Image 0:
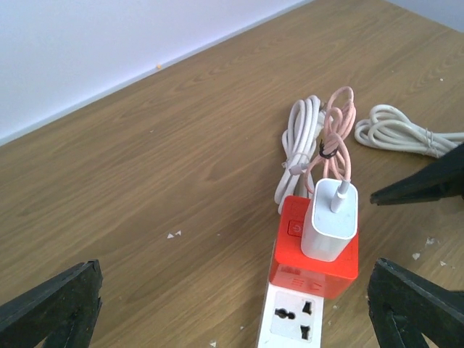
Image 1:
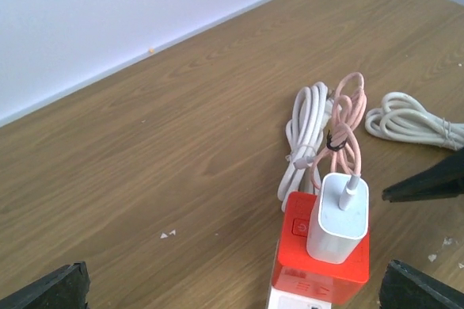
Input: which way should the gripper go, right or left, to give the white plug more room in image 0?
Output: Left
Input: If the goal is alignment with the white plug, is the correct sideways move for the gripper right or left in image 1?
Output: Right
